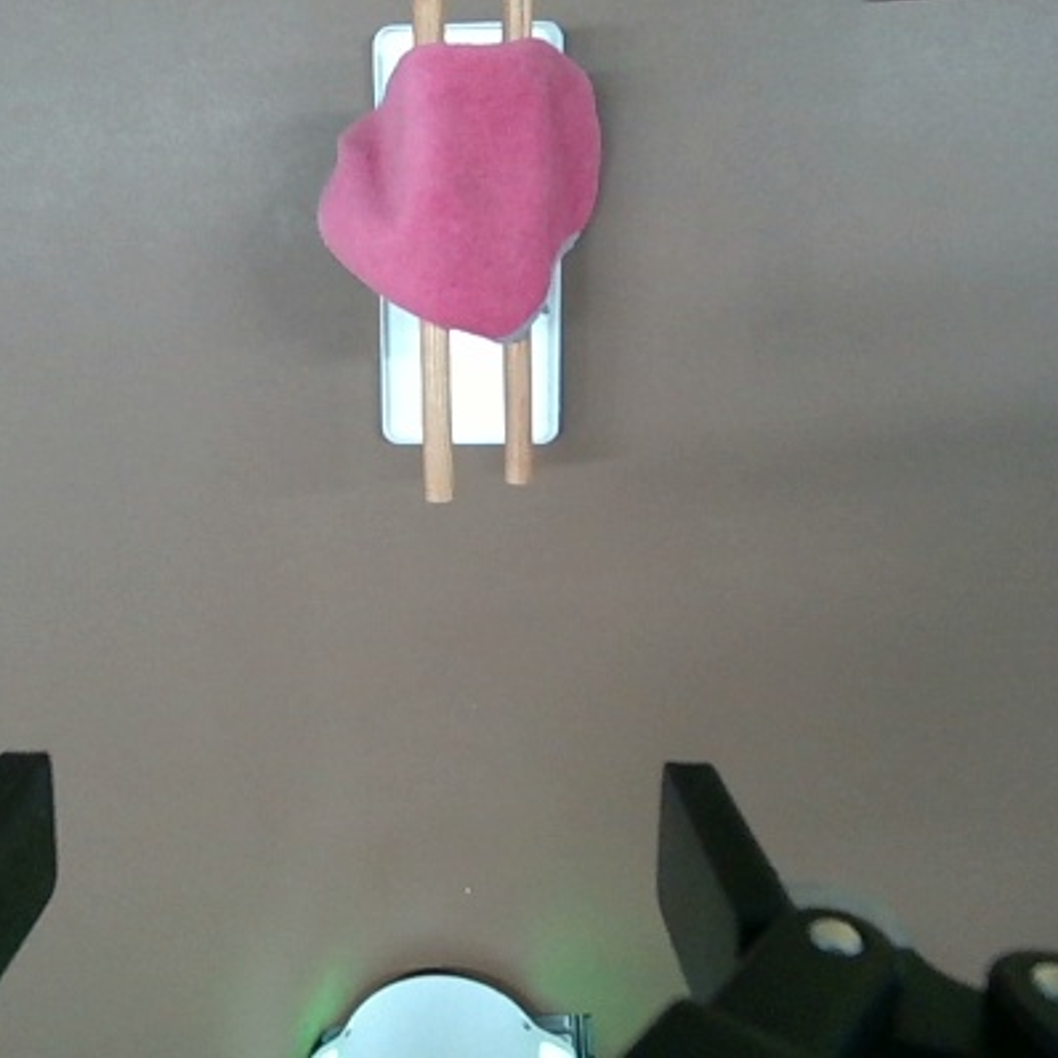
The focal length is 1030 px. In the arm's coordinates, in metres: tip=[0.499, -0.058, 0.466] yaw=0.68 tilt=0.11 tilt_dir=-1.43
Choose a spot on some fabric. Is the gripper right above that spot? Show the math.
Fabric: pixel (458, 195)
Spot straight below the gripper: (443, 425)
Gap right in the image ≈ 0.009 m
Gap up in the image ≈ 0.111 m
Image right, in the arm's axes = (cos(yaw), sin(yaw)) = (cos(0.68), sin(0.68)) = (0.778, 0.629)
Image up, in the arm's axes = (-sin(yaw), cos(yaw)) = (-0.629, 0.778)
Move = gap right · image right + gap up · image up = 0.009 · (0.778, 0.629) + 0.111 · (-0.629, 0.778) = (-0.063, 0.092) m
Goal = tip + move = (0.499, -0.058) + (-0.063, 0.092) = (0.436, 0.034) m
Distance to move = √((-0.063)² + 0.092²) = 0.112 m
Lined up (within 0.02 m)? 0.112 ≥ 0.02, so no
